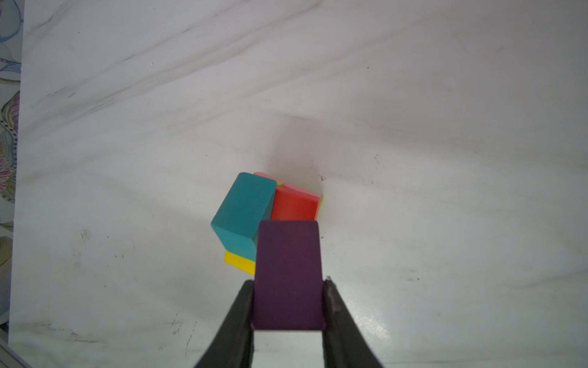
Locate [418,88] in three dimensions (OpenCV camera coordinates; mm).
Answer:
(107, -65, 167)

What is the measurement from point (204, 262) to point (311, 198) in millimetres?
168

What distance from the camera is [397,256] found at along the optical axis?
0.178m

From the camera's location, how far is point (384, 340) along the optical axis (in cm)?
18.5

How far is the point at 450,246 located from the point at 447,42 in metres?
0.151

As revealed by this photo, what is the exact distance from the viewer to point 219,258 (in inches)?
9.13

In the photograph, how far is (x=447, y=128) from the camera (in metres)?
0.163

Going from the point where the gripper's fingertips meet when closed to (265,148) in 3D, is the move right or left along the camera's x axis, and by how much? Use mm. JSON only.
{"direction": "left", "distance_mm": 20}

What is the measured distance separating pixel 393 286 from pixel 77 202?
0.418m

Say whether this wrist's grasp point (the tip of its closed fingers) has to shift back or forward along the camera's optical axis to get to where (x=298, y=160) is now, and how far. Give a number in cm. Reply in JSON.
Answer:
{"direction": "forward", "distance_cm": 10.5}

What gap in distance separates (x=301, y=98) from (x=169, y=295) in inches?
10.64

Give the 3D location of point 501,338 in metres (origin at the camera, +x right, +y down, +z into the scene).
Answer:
(0.167, 0.119, 0.160)

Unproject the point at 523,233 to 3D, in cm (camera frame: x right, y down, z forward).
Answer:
(17.6, 4.1, 15.2)

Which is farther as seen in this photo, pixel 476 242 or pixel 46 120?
pixel 46 120

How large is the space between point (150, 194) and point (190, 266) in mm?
98

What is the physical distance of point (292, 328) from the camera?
0.079m

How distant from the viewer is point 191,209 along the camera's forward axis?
24.0 cm

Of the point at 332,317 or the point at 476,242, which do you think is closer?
the point at 332,317

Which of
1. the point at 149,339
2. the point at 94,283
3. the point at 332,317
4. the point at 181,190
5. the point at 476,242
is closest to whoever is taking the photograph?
the point at 332,317

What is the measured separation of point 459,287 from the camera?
0.166 metres

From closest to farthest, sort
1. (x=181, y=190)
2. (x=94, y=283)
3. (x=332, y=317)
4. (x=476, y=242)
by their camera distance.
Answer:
1. (x=332, y=317)
2. (x=476, y=242)
3. (x=181, y=190)
4. (x=94, y=283)

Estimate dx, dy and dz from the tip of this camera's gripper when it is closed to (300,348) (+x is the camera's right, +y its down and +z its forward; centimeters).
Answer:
(1.5, 11.5, 11.4)

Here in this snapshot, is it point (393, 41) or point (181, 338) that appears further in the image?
point (181, 338)

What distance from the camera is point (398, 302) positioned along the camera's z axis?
180mm

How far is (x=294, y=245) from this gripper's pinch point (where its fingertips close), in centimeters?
2.0

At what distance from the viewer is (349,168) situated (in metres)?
0.186

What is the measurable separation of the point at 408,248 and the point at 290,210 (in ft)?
0.372
